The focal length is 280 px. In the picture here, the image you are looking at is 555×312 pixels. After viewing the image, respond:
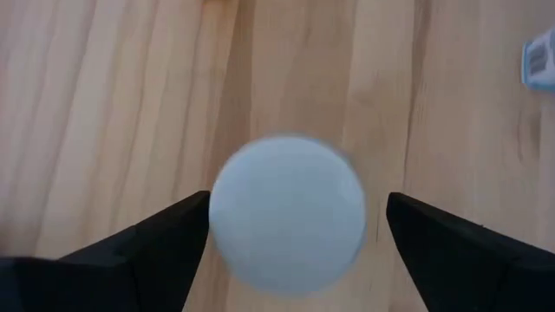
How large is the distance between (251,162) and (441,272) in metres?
0.06

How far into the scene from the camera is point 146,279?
0.202 ft

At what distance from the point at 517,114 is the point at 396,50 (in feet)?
0.32

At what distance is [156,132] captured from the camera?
0.21 metres

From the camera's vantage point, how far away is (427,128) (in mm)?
202

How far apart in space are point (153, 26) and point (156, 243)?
0.693ft

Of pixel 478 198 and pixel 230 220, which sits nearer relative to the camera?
pixel 230 220

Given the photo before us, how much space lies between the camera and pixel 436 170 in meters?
0.20

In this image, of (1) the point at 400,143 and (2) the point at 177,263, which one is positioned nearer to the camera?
(2) the point at 177,263

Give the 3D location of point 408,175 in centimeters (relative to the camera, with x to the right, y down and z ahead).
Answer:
(9.2, 1.2, 19.8)

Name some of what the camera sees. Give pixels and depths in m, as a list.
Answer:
- white-capped bottle (288, 212): 0.085 m

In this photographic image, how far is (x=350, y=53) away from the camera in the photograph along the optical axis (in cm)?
21.1

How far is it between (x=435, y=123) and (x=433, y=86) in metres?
0.03

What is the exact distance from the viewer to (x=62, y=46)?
0.727ft

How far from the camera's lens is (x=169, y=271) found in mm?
72

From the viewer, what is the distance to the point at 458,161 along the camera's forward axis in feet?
0.65

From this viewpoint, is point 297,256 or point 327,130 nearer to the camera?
point 297,256

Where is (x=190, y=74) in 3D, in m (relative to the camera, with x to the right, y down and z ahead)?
(-0.068, -0.064, 0.214)
